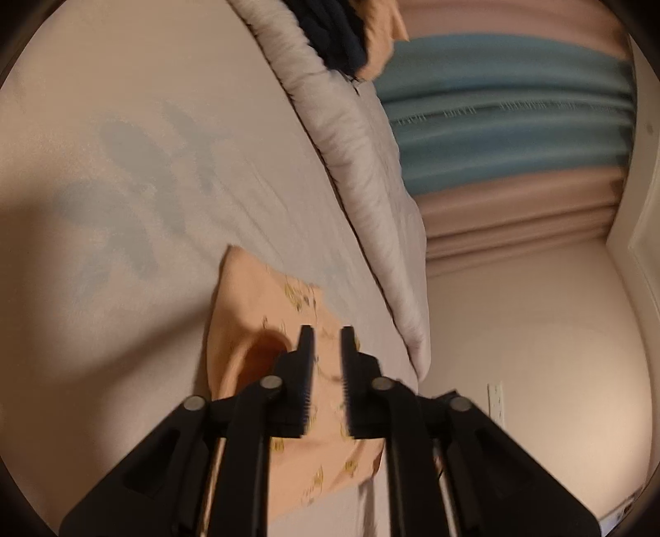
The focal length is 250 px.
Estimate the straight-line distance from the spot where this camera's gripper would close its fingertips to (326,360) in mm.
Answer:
141

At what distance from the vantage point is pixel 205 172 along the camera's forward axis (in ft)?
0.543

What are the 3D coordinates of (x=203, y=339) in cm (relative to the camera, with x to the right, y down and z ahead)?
(-8.1, 4.4, 14.5)

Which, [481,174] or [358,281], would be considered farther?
[481,174]

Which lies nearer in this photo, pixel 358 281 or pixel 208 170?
pixel 208 170

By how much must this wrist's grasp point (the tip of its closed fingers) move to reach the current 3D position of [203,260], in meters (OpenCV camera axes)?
(-0.086, -0.042, 0.027)

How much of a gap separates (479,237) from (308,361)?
1634 mm

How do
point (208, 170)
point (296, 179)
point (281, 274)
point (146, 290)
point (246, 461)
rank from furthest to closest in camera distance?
point (296, 179)
point (281, 274)
point (208, 170)
point (146, 290)
point (246, 461)

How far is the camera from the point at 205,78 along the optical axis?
16.2 cm

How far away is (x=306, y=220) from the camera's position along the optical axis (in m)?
0.306

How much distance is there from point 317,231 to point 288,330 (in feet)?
0.514

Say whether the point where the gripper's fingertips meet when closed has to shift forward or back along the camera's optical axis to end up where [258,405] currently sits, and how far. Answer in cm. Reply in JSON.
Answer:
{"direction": "back", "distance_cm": 6.3}

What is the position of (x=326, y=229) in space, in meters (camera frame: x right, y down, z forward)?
(-0.005, -0.059, 0.358)

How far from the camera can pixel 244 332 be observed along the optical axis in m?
0.163

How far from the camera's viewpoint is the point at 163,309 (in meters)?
0.122

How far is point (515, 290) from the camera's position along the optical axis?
1347 mm

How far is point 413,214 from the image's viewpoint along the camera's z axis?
1.024 meters

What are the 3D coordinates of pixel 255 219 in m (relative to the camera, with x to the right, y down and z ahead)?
(-0.067, -0.045, 0.215)

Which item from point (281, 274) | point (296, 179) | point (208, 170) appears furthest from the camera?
point (296, 179)

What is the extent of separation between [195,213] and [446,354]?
150.5 cm

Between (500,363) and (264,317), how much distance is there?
149.3 centimetres

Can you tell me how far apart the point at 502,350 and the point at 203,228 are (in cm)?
157.9

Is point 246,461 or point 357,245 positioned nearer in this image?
point 246,461

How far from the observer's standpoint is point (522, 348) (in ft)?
3.724

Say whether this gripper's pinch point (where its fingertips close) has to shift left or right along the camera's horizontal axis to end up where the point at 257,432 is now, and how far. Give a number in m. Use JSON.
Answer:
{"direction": "left", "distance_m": 0.019}

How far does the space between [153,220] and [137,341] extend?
0.071 m

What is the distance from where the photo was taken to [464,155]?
42.05 inches
